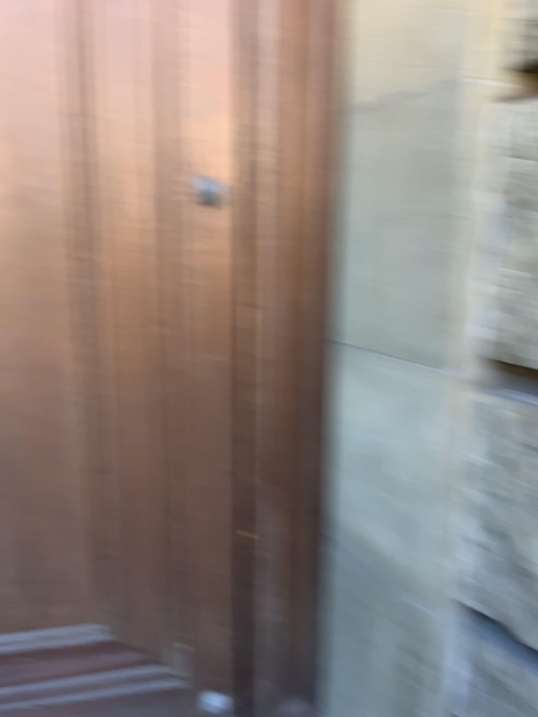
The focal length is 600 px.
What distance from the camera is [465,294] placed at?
3.60 ft

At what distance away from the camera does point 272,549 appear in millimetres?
1474

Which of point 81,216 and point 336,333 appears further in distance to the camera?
point 336,333

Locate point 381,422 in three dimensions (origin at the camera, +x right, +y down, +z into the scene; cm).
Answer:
(24, 15, 133)

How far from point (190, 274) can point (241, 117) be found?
0.35 meters

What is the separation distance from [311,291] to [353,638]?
0.86 meters

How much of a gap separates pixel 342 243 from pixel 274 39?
0.45 meters

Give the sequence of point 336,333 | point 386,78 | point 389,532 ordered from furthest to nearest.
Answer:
point 336,333 > point 389,532 > point 386,78

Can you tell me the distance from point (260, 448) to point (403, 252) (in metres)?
0.56

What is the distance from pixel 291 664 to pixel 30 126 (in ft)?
4.63

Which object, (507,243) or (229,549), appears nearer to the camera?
(507,243)

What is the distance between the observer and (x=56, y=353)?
130 centimetres

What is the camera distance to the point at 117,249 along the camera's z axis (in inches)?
50.2

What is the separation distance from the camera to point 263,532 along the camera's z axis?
1.47 metres

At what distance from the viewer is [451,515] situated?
3.93 feet

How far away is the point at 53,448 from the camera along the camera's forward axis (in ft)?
4.40

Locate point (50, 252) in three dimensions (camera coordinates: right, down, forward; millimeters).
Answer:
(-459, -218, 1260)

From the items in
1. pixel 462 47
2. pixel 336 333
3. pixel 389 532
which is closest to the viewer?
pixel 462 47

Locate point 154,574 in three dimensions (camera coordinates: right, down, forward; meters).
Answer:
(-0.28, 0.52, 1.45)

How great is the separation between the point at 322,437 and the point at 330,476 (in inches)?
4.2

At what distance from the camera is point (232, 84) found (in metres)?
1.26

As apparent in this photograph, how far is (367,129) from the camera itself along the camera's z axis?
128cm

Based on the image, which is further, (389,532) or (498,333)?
(389,532)
